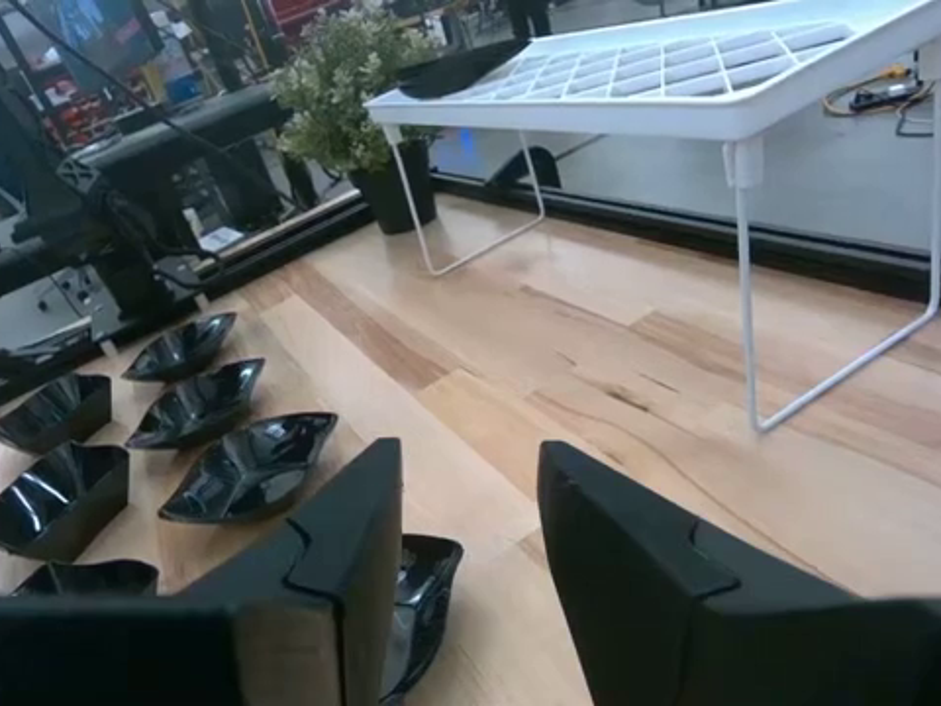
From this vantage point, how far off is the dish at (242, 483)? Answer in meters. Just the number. 0.357
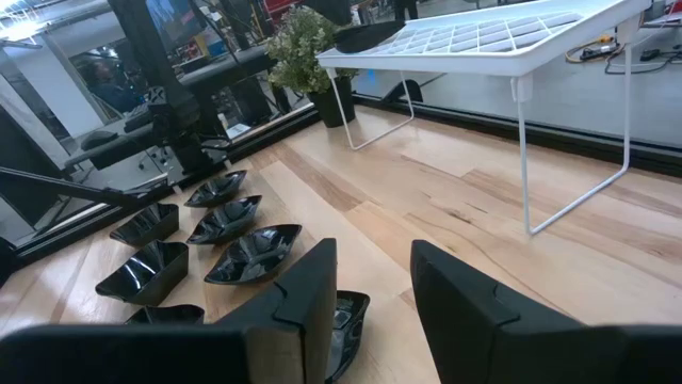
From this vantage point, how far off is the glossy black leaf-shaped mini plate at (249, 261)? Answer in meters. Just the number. 0.356
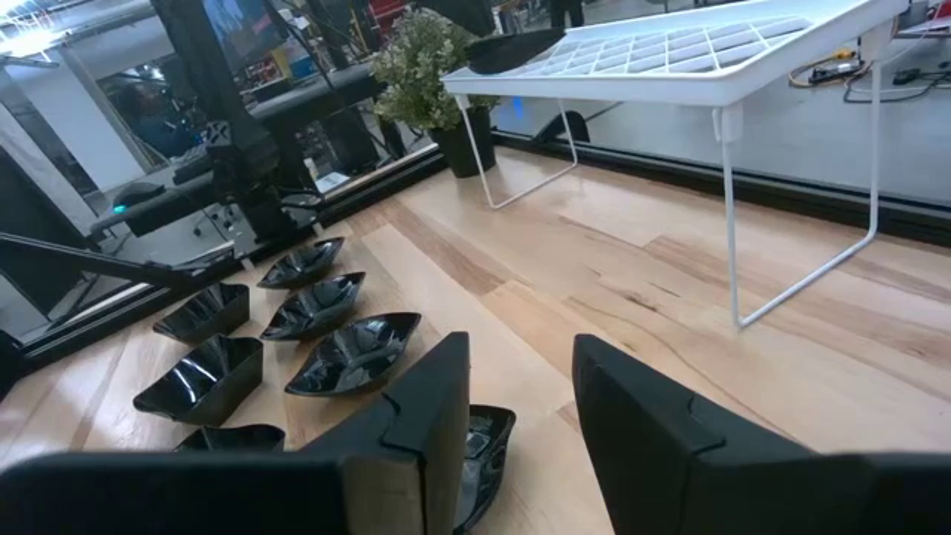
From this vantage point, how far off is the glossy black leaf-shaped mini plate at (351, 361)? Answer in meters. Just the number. 0.356
